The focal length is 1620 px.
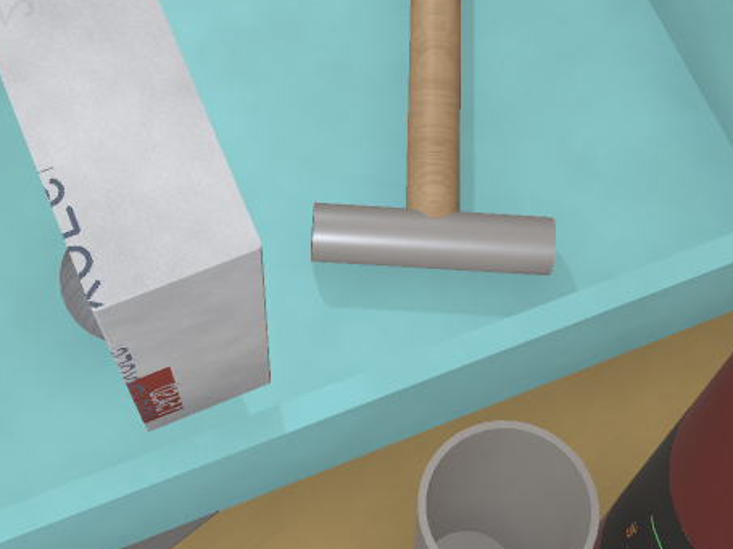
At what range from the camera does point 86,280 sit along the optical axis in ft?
1.58

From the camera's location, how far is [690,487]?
535mm

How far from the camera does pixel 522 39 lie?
2.645 ft

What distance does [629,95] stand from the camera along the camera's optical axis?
0.80 meters

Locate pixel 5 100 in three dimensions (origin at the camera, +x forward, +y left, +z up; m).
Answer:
(0.770, 0.171, 0.082)

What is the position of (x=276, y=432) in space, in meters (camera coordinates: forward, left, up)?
(0.638, 0.035, -0.062)

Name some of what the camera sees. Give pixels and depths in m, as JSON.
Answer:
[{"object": "cup", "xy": [500, 524], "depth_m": 0.685}, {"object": "hammer", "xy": [434, 97], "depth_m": 0.759}]

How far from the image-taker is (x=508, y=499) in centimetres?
66.2

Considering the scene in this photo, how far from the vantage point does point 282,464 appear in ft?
2.22

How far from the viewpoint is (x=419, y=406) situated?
0.68 m

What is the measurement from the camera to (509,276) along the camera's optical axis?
753 mm
